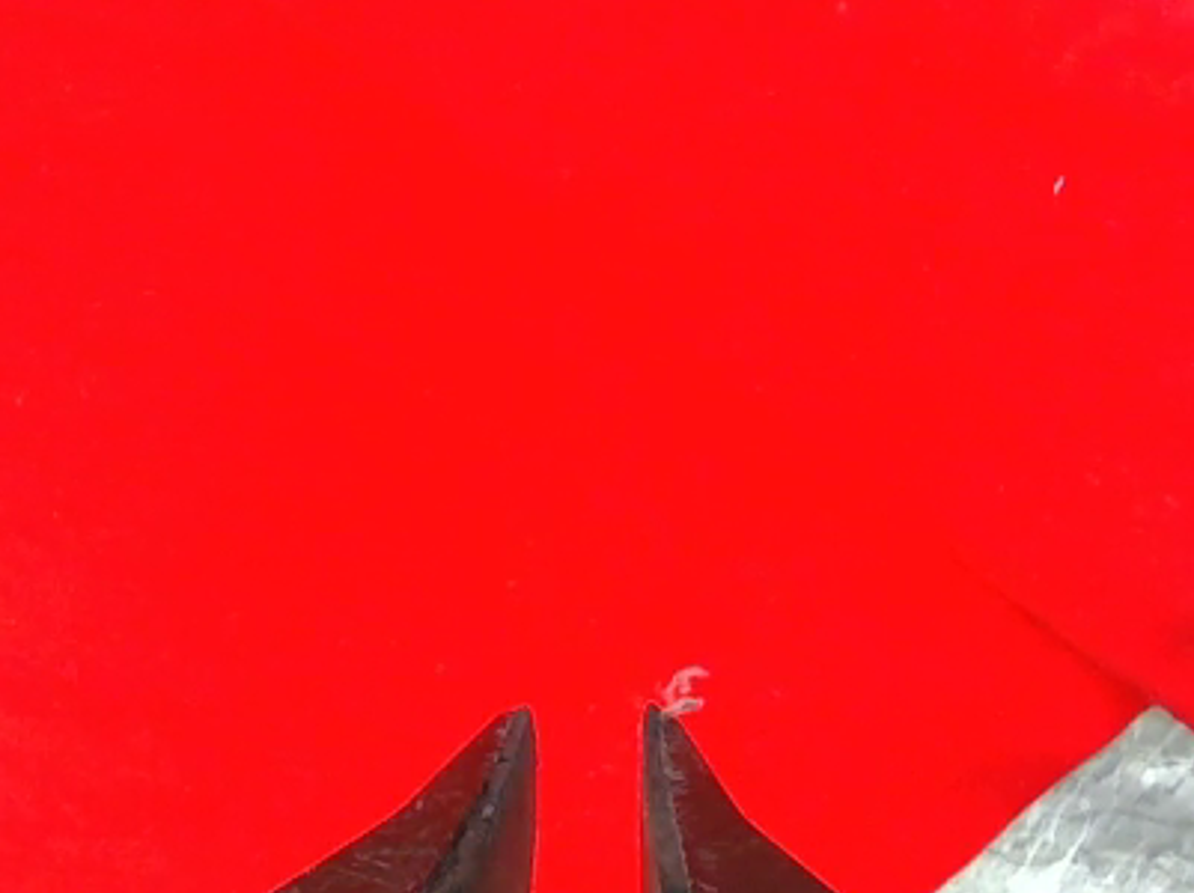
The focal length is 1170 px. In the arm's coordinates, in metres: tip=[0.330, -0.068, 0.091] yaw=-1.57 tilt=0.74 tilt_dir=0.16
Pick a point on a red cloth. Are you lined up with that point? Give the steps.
Red cloth: at (248, 343)
Where the gripper would land if lowered straight down: (665, 634)
Gap right in the image ≈ -0.084 m
Gap up in the image ≈ 0.057 m
Image right, in the arm's axes = (cos(yaw), sin(yaw)) = (cos(-1.57), sin(-1.57)) = (0.001, -1.000)
Image up, in the arm's axes = (-sin(yaw), cos(yaw)) = (1.000, 0.001)
Move = gap right × image right + gap up × image up = -0.084 × (0.001, -1.000) + 0.057 × (1.000, 0.001) = (0.057, 0.084) m
New position = tip + move = (0.330, -0.068) + (0.057, 0.084) = (0.387, 0.016) m
Distance to move = √(0.057² + 0.084²) = 0.102 m
Lined up (within 0.02 m)? 0.102 ≥ 0.02, so no
